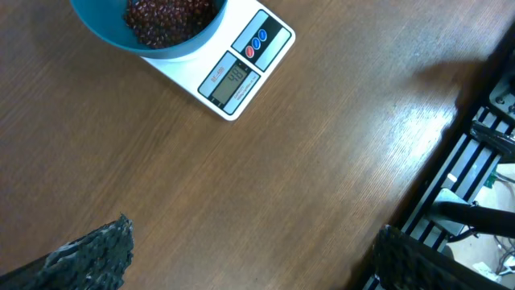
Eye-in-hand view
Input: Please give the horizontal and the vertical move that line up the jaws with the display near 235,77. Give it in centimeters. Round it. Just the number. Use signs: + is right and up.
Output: -3, 0
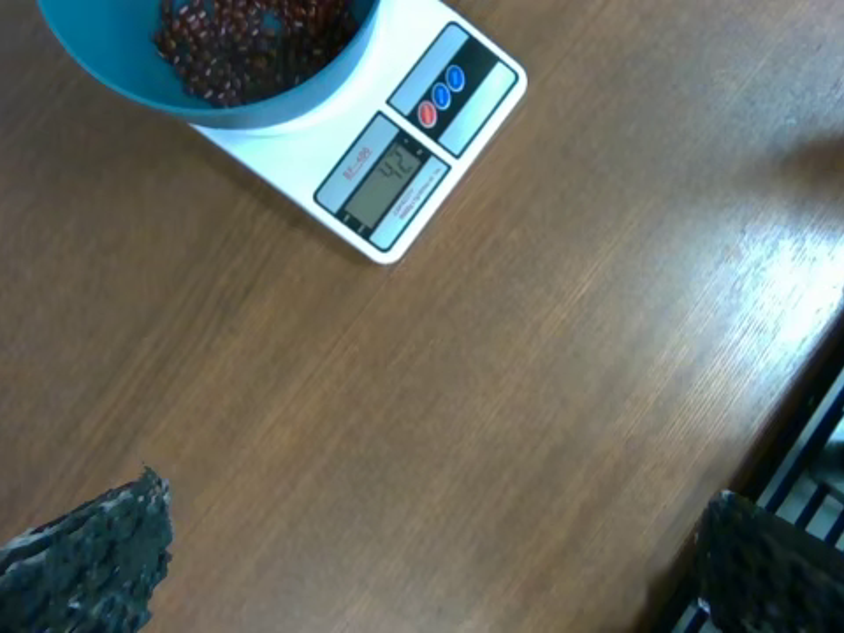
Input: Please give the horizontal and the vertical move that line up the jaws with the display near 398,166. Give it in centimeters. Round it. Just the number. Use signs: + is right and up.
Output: -3, 0
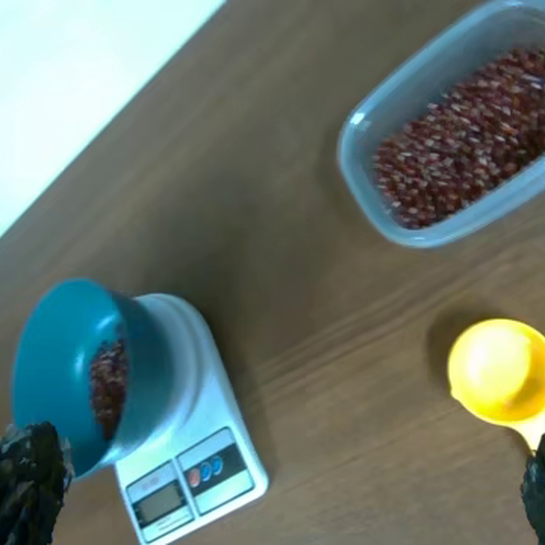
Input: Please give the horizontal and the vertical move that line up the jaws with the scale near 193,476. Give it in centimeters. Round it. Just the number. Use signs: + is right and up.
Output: -10, -27
